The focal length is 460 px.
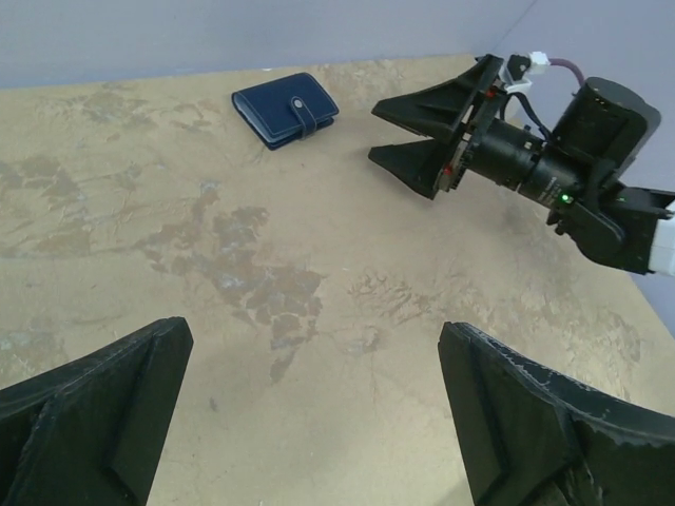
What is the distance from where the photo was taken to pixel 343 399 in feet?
1.34

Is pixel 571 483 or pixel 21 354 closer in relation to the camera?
pixel 571 483

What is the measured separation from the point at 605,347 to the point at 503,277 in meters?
0.17

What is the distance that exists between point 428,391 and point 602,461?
0.41 metres

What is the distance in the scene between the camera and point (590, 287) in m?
0.63

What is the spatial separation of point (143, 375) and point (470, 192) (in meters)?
0.56

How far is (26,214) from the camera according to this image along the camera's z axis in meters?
0.36

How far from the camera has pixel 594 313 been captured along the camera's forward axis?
0.61 meters

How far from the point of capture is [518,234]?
61.8 cm

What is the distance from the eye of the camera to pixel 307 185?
1.644 feet

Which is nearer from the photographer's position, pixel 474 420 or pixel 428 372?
pixel 474 420

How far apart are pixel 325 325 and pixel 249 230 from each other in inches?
4.64

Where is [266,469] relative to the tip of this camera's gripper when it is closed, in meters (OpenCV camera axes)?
(-0.048, 0.145, 0.207)

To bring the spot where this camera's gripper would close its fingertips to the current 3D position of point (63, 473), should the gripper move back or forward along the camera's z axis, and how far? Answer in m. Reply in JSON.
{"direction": "back", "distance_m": 0.068}

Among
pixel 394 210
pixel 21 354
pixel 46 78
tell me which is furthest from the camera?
pixel 394 210

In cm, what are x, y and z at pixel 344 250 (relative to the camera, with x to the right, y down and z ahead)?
(0.7, -0.3, 48.3)

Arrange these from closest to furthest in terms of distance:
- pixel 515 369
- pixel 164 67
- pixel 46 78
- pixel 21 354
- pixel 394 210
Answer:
1. pixel 515 369
2. pixel 21 354
3. pixel 46 78
4. pixel 164 67
5. pixel 394 210

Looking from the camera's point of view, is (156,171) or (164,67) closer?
(156,171)

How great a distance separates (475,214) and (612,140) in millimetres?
236

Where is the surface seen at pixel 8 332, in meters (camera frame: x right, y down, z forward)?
(-0.237, 0.057, 0.324)

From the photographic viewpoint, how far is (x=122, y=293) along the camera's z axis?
1.210 ft

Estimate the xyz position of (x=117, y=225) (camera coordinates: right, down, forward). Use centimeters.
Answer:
(-19.1, -2.4, 39.2)

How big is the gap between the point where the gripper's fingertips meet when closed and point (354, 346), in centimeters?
29.7

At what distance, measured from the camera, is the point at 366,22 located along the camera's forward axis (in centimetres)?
57.8

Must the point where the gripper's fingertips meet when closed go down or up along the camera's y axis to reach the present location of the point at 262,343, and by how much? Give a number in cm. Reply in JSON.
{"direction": "down", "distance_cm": 5.4}

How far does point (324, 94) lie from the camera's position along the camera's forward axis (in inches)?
21.33

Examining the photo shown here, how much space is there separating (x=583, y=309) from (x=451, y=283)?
0.21 m
